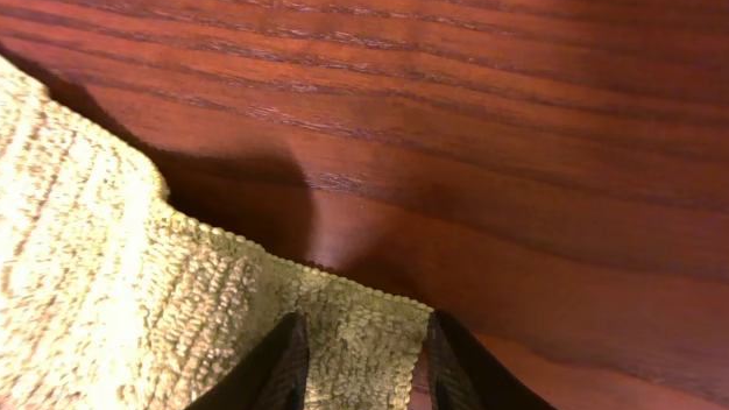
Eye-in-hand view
point (285, 73) distance from lens - 0.098 metres
distance between point (382, 255) and point (637, 355) - 0.067 metres
point (339, 184) depth estimate - 0.098 metres
